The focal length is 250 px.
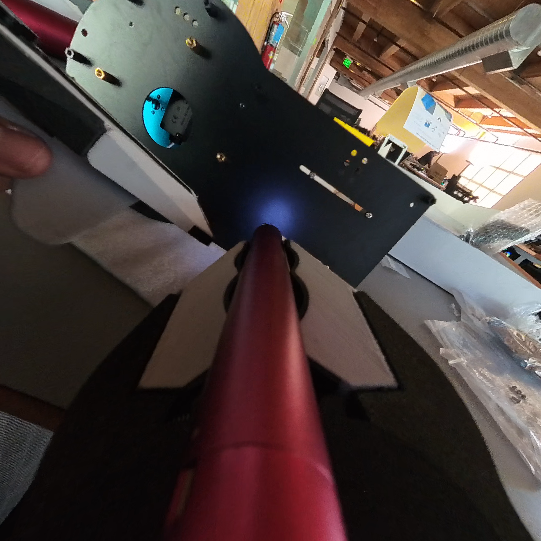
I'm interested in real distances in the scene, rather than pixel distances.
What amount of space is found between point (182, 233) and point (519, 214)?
2.354ft

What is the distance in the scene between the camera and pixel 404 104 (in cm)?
118.6

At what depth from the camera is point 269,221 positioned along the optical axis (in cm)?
20.7

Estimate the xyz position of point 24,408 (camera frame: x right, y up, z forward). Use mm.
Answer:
(-102, -57, 101)

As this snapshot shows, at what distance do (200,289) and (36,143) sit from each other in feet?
0.256

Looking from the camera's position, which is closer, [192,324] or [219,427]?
[219,427]

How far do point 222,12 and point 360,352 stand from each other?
218 mm

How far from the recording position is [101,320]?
0.454ft

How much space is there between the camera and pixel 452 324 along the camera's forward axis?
0.348 m

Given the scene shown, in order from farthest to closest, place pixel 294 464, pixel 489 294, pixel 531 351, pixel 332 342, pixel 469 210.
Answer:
pixel 469 210 → pixel 489 294 → pixel 531 351 → pixel 332 342 → pixel 294 464

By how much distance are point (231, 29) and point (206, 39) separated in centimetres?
1.8

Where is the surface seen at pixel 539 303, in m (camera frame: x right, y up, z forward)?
(0.443, -0.055, 0.408)

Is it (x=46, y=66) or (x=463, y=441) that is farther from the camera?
(x=46, y=66)

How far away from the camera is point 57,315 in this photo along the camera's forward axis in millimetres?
130

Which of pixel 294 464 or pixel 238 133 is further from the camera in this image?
pixel 238 133

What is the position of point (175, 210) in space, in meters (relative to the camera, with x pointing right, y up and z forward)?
(-0.045, 0.028, 0.116)

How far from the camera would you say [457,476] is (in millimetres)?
48

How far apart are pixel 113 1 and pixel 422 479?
0.280 m

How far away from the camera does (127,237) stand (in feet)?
0.614

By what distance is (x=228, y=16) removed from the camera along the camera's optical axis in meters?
0.159

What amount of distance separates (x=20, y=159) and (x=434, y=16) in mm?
7566

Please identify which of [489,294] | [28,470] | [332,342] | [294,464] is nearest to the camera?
[294,464]

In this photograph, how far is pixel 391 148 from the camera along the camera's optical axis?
4.680 feet
